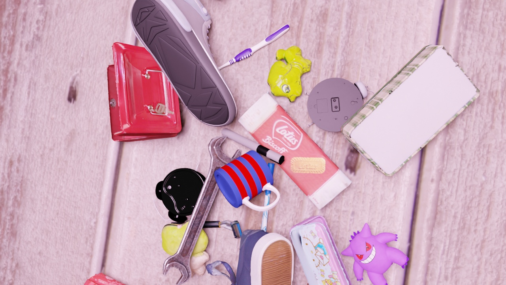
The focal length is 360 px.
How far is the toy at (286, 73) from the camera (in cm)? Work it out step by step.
Endpoints: (296, 46), (278, 96)
Actual size ≈ 9.8 cm
Apparent size = √((296 − 278)² + (96 − 46)²) = 53 px
Distance from the camera = focal length × actual size ÷ apparent size = 360 × 9.8 ÷ 53 = 66.6 cm
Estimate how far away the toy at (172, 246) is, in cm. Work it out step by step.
Endpoints: (165, 225), (202, 274)
Actual size ≈ 11.6 cm
Apparent size = √((202 − 165)² + (274 − 225)²) = 61 px
Distance from the camera = focal length × actual size ÷ apparent size = 360 × 11.6 ÷ 61 = 68.5 cm
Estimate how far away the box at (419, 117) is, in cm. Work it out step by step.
Endpoints: (362, 154), (457, 64)
Actual size ≈ 21.6 cm
Apparent size = √((457 − 362)² + (154 − 64)²) = 131 px
Distance from the camera = focal length × actual size ÷ apparent size = 360 × 21.6 ÷ 131 = 59.4 cm
